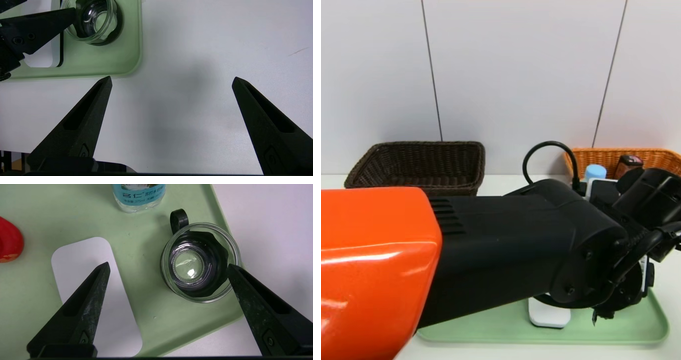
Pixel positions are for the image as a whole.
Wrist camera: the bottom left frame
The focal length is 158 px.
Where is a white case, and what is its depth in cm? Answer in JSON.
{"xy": [114, 314], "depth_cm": 15.5}
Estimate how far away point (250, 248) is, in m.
0.211
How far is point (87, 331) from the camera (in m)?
0.080
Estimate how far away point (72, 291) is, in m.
0.151
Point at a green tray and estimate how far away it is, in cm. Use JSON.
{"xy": [146, 233], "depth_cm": 19.3}
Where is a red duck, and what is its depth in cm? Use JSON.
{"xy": [9, 244], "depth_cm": 15.5}
